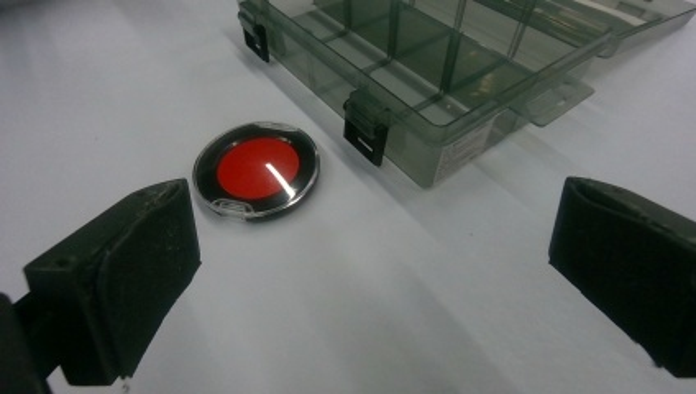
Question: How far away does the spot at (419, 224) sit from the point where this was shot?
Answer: The camera is 0.163 m from the spot at (419, 224).

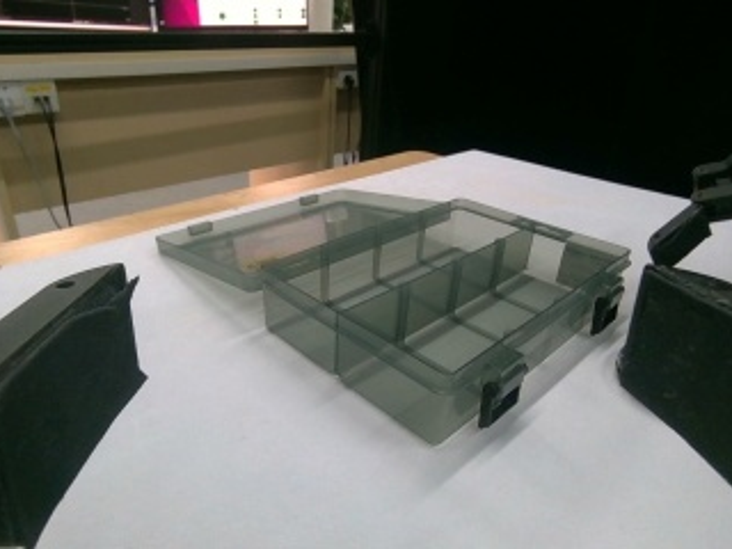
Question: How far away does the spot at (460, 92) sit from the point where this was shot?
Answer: The camera is 1.092 m from the spot at (460, 92).

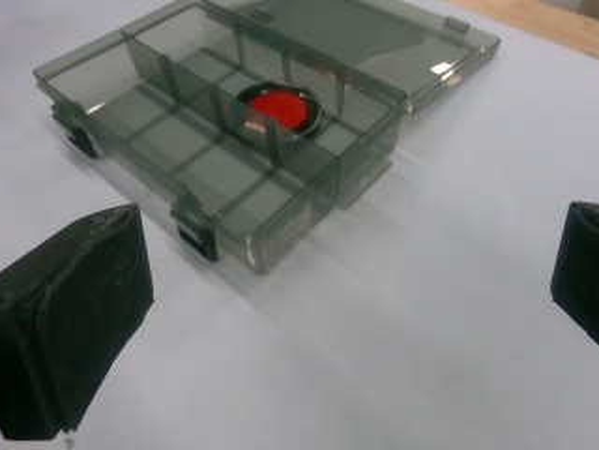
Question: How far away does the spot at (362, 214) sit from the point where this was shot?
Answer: The camera is 0.235 m from the spot at (362, 214).

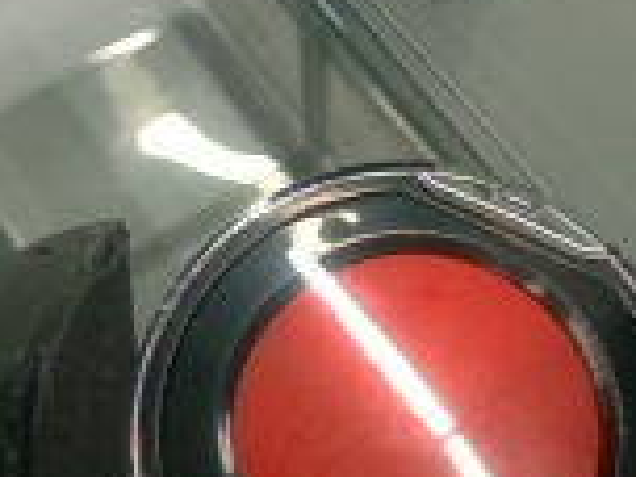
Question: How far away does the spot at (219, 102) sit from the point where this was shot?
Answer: The camera is 0.195 m from the spot at (219, 102).

